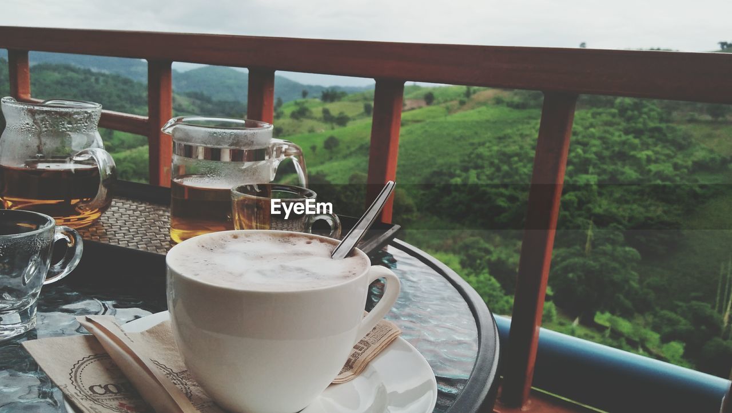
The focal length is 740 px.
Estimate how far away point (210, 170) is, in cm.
62.7
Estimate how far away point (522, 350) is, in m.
0.790
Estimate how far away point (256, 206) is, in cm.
57.5
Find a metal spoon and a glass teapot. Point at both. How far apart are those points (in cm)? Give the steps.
Metal spoon: pixel (363, 223), depth ≈ 44.9 cm
Glass teapot: pixel (219, 167), depth ≈ 62.6 cm
Offset across the image ≈ 13.0 cm
Depth offset = 62.6 − 44.9 = 17.7 cm
Straight-line distance = √(offset across the image² + depth offset²) = √(13.0² + 17.7²) = 22.0 cm
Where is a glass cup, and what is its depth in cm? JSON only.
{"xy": [284, 201], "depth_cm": 57.9}
